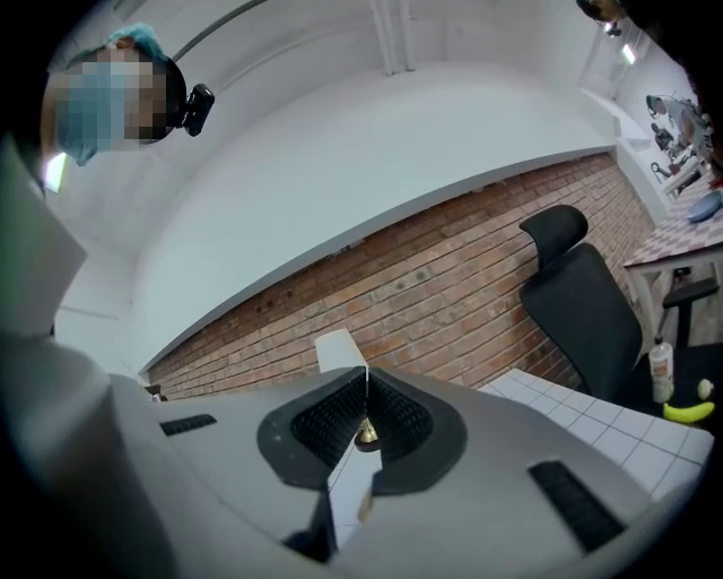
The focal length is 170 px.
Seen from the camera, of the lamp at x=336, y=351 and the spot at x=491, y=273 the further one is the spot at x=491, y=273.
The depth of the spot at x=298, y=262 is 25.0 inches.
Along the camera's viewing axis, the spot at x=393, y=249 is 26.2 inches out.
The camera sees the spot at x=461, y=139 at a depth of 22.1 inches.
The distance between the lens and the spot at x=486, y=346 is 20.1 inches.
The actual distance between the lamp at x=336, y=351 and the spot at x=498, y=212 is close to 33.4 inches.
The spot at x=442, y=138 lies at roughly 23.0 inches from the camera.
